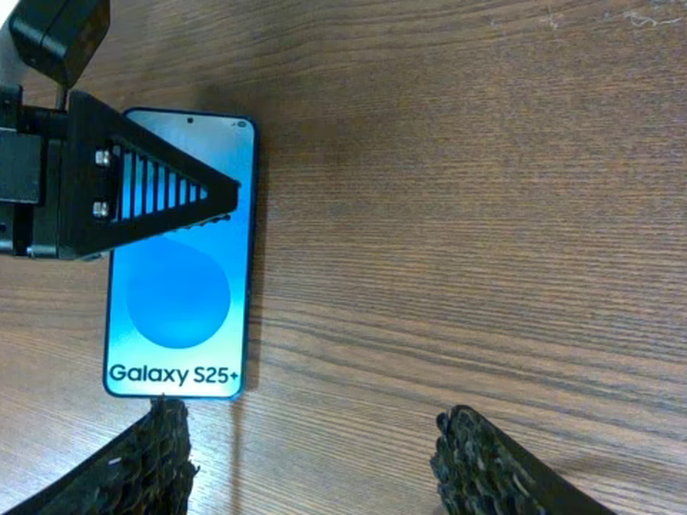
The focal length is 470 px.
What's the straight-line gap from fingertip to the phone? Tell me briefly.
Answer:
Straight-line range from the fingertips to the phone: 185 millimetres.
